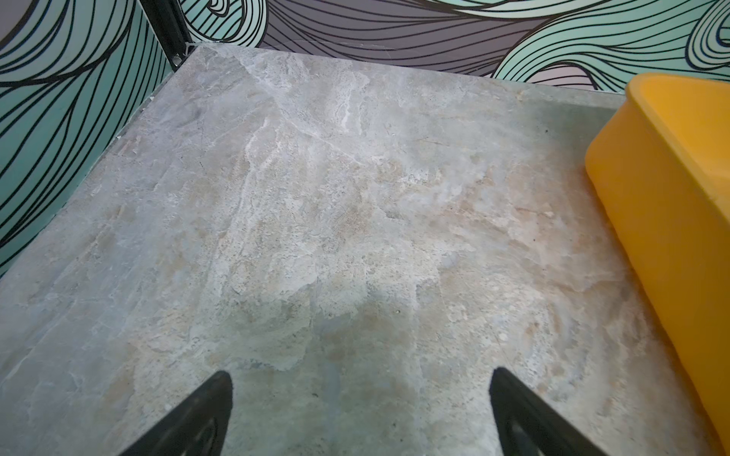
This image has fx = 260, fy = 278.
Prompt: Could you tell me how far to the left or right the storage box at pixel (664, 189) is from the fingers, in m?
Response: Right by 0.202 m.

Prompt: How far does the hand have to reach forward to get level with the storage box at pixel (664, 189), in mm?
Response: 101 mm.

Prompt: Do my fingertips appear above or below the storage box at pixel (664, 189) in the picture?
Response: Below.

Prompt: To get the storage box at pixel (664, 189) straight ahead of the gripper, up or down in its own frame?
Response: Up.

